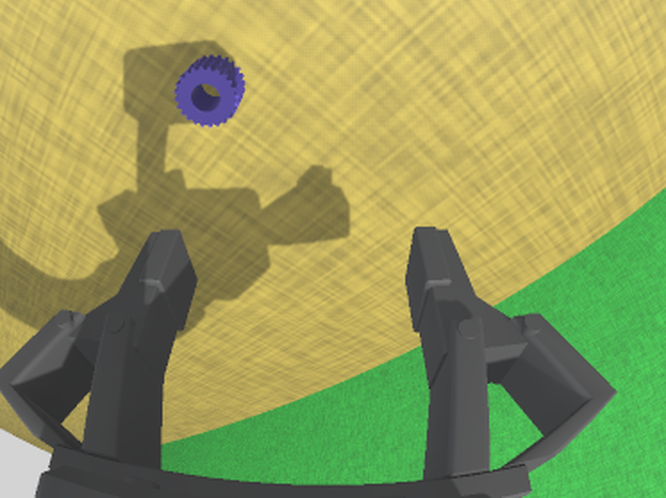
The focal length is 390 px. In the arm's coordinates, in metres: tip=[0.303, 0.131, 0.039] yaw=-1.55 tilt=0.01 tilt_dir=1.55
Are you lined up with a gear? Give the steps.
Gear: pixel (204, 100)
Going straight down, the gripper lands at: (310, 119)
Offset right in the picture ≈ -0.045 m
Offset up in the picture ≈ 0.015 m
Picture right, in the arm's axes = (cos(yaw), sin(yaw)) = (cos(-1.55), sin(-1.55)) = (0.021, -1.000)
Picture up, in the arm's axes = (-sin(yaw), cos(yaw)) = (1.000, 0.021)
Move = offset right · picture right + offset up · picture up = -0.045 · (0.021, -1.000) + 0.015 · (1.000, 0.021) = (0.014, 0.045) m
New position = tip + move = (0.303, 0.131) + (0.014, 0.045) = (0.317, 0.176) m
Length of the move = √(0.014² + 0.045²) = 0.047 m
Lined up (within 0.02 m)? 0.047 ≥ 0.02, so no
